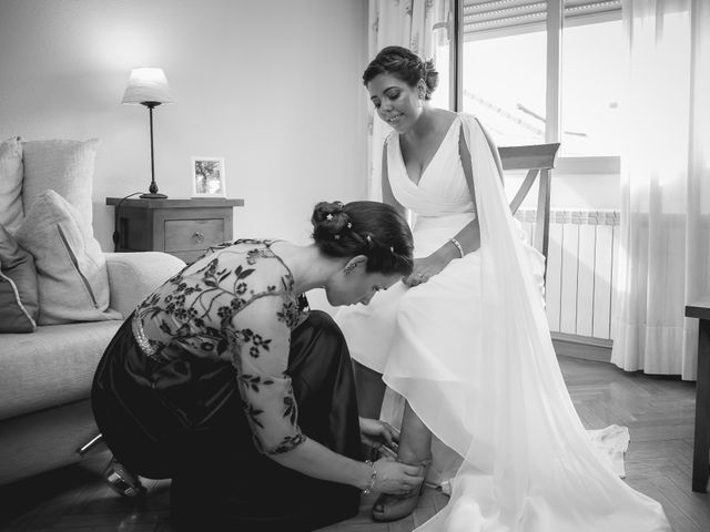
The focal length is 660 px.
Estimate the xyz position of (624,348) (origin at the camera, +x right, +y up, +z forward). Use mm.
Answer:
(1291, -397, 3162)

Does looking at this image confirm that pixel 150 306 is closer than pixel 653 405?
Yes

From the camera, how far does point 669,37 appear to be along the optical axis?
294 cm

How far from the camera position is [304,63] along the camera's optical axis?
4.11m

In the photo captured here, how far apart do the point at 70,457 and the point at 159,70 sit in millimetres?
1920

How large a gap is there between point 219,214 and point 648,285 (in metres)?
2.06

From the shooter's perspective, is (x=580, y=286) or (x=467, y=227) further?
(x=580, y=286)

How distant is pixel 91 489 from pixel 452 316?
116cm

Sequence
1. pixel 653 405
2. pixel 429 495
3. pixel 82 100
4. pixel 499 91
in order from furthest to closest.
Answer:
pixel 499 91
pixel 82 100
pixel 653 405
pixel 429 495

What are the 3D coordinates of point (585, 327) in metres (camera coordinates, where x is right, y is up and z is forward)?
(1.22, -0.33, 3.50)

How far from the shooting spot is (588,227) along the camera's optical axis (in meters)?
3.43

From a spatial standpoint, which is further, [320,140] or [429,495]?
[320,140]

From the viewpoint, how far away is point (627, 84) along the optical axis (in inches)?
121

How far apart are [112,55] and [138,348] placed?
2.24 metres

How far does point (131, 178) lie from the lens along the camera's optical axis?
341 centimetres

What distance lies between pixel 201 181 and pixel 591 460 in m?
2.32

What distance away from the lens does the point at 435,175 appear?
7.45ft

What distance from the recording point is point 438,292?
6.46ft

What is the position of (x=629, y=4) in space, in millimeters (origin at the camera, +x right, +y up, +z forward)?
(1272, 1210, 3051)

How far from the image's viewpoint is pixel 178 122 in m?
3.57

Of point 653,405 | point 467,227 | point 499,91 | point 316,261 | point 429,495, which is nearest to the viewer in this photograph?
point 316,261

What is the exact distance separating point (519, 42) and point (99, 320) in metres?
2.82

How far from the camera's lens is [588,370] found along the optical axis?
3234mm
